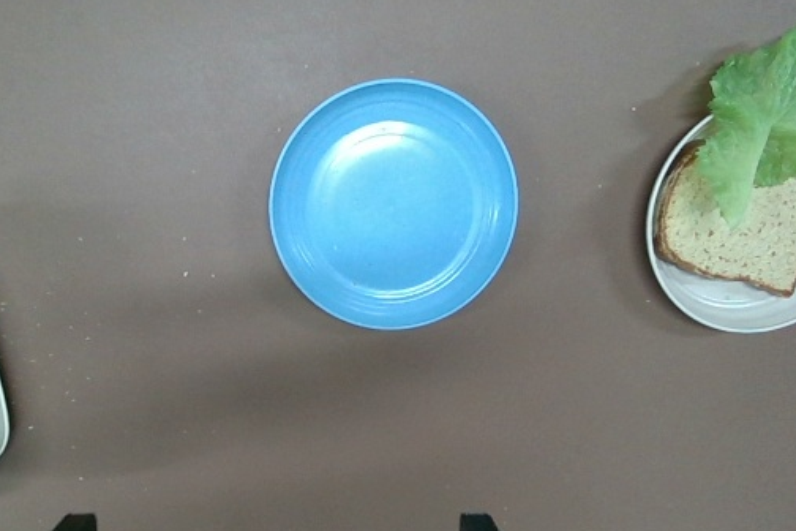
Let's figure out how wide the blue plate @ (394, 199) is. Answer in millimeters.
197 mm
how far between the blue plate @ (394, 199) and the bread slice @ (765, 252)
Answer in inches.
12.4 in
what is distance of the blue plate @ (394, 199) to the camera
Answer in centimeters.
50.2 cm
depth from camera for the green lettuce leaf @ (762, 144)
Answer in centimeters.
46.9 cm
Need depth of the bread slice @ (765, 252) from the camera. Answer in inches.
19.9 in
